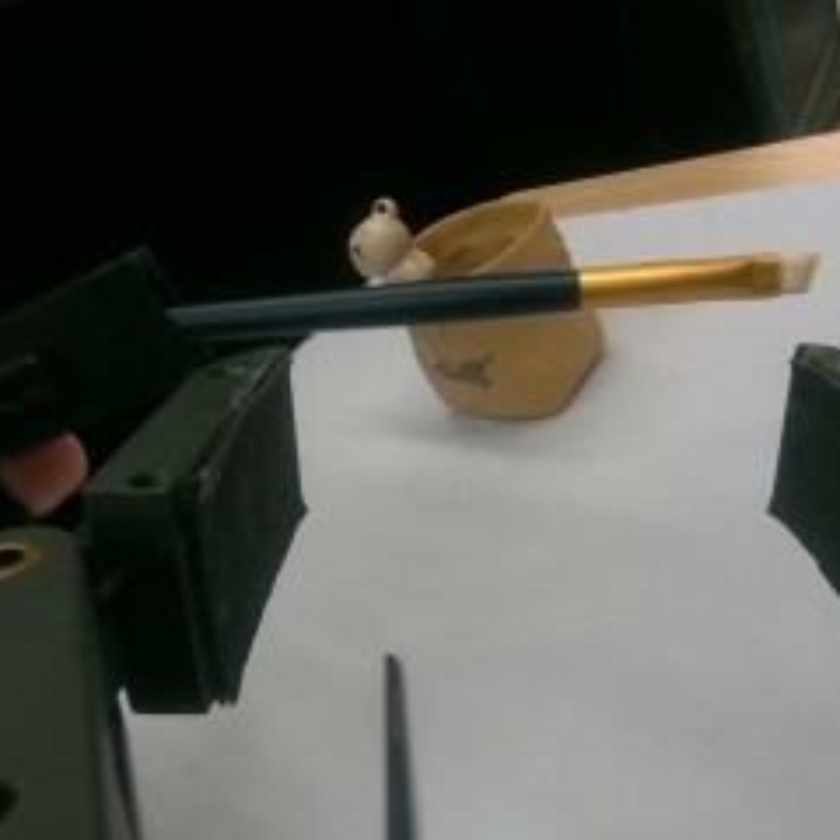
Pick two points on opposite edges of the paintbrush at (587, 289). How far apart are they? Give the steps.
Physical span ≈ 11.4 cm
Edge pixels: (173, 321), (812, 272)
Span in pixels = √((812 - 173)² + (321 - 272)²) = 641 px
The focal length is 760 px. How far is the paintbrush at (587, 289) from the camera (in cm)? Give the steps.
Depth = focal length · physical span / span in pixels = 760 · 11.4 / 641 = 13.5 cm
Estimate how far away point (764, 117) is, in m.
1.48
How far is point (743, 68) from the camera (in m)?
1.39
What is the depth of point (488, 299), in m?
0.13
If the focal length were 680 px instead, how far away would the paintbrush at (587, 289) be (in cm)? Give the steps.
Depth = focal length · physical span / span in pixels = 680 · 11.4 / 641 = 12.1 cm
